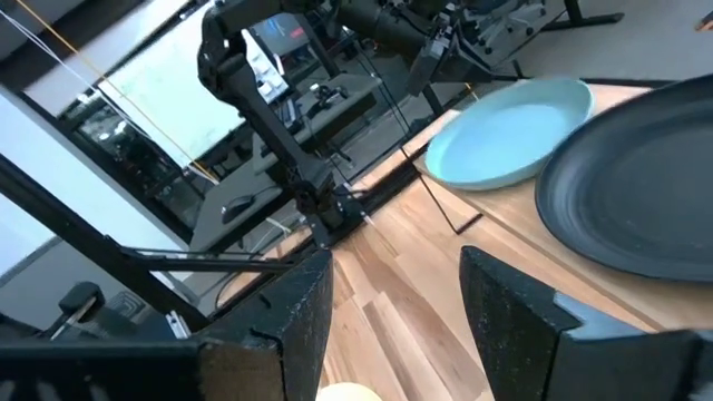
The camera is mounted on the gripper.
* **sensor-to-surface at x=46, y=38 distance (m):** 2.91
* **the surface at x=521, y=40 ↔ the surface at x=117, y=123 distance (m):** 3.91
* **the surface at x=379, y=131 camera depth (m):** 3.68
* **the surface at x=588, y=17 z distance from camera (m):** 3.03
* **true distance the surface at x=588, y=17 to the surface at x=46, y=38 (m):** 4.51
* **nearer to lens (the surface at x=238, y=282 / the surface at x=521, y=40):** surface at x=238, y=282
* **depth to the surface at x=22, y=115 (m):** 2.84
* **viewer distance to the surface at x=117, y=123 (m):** 3.18
